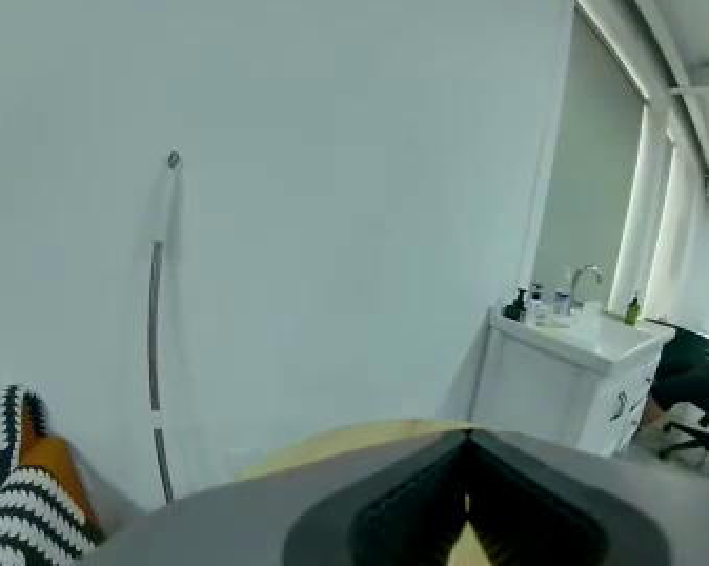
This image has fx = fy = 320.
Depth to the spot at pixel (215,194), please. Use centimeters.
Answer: 69.6 cm
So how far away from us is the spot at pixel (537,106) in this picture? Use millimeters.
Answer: 930 mm
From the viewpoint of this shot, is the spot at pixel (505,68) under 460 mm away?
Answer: no
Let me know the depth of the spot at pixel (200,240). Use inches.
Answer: 27.7 in
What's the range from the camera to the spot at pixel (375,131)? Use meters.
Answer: 0.784 m
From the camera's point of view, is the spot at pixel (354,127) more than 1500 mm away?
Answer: no
